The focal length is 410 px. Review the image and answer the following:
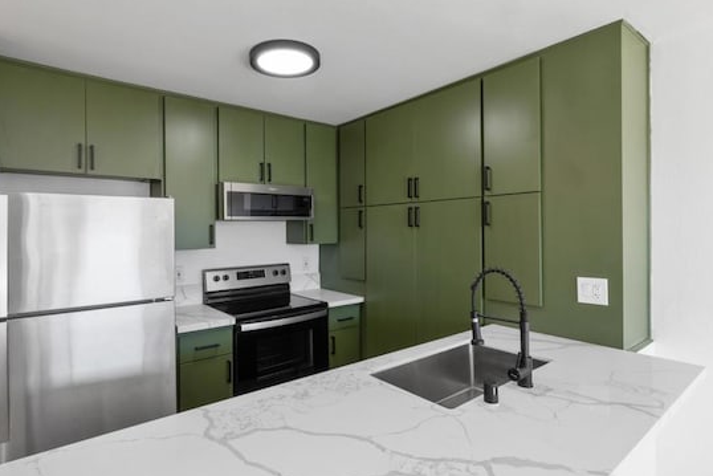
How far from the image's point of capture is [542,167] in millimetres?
2095

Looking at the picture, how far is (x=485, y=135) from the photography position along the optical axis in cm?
234

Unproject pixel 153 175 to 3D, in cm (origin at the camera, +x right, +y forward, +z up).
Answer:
(-126, 248, 38)

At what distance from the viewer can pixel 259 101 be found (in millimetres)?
2771

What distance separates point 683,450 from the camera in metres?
2.02

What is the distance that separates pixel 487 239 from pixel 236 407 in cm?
166

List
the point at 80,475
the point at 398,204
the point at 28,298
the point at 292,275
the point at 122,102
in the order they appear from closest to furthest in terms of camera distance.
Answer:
the point at 80,475
the point at 28,298
the point at 122,102
the point at 398,204
the point at 292,275

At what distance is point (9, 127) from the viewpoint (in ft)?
6.61

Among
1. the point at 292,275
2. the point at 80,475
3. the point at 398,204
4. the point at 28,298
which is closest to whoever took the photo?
the point at 80,475

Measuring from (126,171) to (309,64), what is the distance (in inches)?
50.0

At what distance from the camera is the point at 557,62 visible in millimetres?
2043

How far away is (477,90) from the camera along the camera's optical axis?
7.80 ft

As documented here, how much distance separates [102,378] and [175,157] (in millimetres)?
1385

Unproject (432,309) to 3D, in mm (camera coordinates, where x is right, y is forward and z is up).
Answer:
(483, 2629, -462)

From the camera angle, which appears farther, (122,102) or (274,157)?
(274,157)

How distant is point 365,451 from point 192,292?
230cm

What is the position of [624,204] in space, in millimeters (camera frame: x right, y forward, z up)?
(1154, 1839, 139)

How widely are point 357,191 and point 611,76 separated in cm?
180

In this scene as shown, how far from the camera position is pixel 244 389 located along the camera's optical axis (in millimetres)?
2465

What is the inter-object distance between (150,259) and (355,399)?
4.40ft

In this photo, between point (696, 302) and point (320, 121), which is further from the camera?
point (320, 121)

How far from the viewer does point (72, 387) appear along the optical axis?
1.77 metres

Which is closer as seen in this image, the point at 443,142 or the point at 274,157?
the point at 443,142
